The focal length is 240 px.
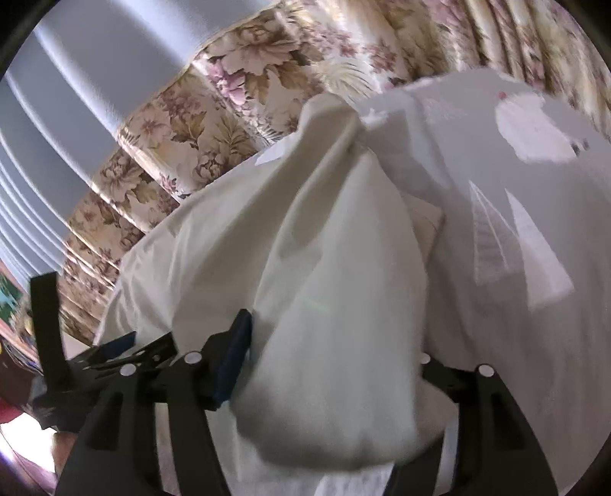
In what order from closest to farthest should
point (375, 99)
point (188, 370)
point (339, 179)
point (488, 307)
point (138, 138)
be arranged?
1. point (188, 370)
2. point (488, 307)
3. point (339, 179)
4. point (375, 99)
5. point (138, 138)

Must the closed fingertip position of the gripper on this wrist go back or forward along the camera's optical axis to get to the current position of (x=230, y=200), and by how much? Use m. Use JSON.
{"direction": "forward", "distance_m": 0.060}

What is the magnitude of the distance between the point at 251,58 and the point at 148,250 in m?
0.371

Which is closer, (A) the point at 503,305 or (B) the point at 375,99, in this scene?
(A) the point at 503,305

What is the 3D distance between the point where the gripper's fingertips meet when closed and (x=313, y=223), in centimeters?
5.3

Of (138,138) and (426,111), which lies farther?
(138,138)

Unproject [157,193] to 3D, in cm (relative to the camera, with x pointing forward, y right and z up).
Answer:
(56.8, -43.1, 16.7)

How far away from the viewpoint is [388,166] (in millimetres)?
187

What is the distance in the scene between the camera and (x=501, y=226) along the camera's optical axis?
10.3 centimetres

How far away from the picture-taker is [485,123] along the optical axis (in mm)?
152

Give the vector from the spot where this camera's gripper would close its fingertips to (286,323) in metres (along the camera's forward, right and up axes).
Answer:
(-0.029, -0.010, 0.004)

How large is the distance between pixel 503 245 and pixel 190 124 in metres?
0.573

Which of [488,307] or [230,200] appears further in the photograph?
[230,200]

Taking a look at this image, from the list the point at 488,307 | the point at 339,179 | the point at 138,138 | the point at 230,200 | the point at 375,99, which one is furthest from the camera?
the point at 138,138

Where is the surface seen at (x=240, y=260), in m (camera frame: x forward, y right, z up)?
(0.146, -0.042, -0.006)

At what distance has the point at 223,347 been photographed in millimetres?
84

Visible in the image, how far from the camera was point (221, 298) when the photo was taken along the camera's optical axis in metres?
0.139

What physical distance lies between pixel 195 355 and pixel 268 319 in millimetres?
42

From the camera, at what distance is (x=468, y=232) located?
0.378 ft

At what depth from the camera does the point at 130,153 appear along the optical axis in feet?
1.264

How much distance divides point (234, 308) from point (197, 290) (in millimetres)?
30

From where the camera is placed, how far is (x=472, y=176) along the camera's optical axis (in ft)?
0.436

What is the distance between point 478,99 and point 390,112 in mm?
120

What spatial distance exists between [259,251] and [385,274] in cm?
8.4

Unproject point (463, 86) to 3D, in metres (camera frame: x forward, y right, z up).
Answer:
(0.205, 0.213, 0.223)

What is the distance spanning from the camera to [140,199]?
20.96 inches

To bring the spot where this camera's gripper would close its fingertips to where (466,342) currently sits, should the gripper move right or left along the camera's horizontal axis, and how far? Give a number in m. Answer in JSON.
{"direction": "right", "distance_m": 0.074}
